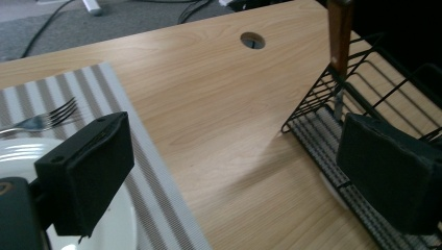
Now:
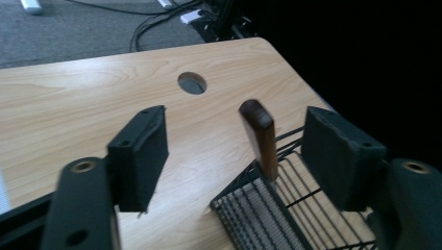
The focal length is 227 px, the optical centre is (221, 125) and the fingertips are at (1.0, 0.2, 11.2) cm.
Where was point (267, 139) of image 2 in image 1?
[349, 15]
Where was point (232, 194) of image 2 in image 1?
[298, 120]
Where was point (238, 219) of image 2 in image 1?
[307, 140]
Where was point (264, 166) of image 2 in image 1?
[339, 62]
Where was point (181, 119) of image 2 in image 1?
[248, 68]
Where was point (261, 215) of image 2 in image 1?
[326, 138]
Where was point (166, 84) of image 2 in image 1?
[231, 42]
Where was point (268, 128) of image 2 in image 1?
[350, 6]
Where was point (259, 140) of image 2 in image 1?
[342, 18]
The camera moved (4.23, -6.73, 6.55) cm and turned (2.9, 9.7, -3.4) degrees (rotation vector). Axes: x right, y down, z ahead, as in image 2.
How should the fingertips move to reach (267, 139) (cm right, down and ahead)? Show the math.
Match in image 1: (349, 15)
Lens distortion: small
With the camera's turn undone = (349, 15) rotated by (-2.9, -9.7, 3.4) degrees = (306, 42)
Disparity in y = 42 - 139 = -97 px
Pixels from centre = 42 - 125 = -83 px
Depth = (focal length * move down - pixels from centre * move ahead) / disparity = (227 * (-6.73) - (-83) * 6.55) / (-97) = (-1527.71 - (-543.65)) / (-97) = -984.06 / (-97) = 10.1 cm
Right of the camera = (x - centre x) * depth / focal length = (267 - 221) * 10.1 / 227 = 2.0 cm
Down from the camera = (y - centre y) * depth / focal length = (139 - 125) * 10.1 / 227 = 0.6 cm
From the fingertips = (right, down, depth) - fingertips = (2.0, 0.6, 10.1) - (1.0, 0.2, 11.2) = (1.0, 0.4, -1.1) cm
Between the fingers? yes
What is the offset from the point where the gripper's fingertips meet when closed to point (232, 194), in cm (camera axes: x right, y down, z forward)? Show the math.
Match in image 1: (298, 120)
Lens distortion: small
With the camera's turn undone = (298, 120) rotated by (-2.9, -9.7, 3.4) degrees = (257, 135)
Disparity in y = 135 - 194 = -59 px
Pixels from centre = 135 - 125 = 10 px
Depth = (focal length * move down - pixels from centre * move ahead) / disparity = (227 * (-6.73) - 10 * 6.55) / (-59) = (-1527.71 - 65.5) / (-59) = -1593.21 / (-59) = 27.0 cm
Right of the camera = (x - centre x) * depth / focal length = (232 - 221) * 27.0 / 227 = 1.3 cm
Down from the camera = (y - centre y) * depth / focal length = (194 - 125) * 27.0 / 227 = 8.2 cm
From the fingertips = (right, down, depth) - fingertips = (1.3, 8.2, 27.0) - (1.0, 0.2, 11.2) = (0.3, 8.0, 15.8) cm
Between the fingers? no
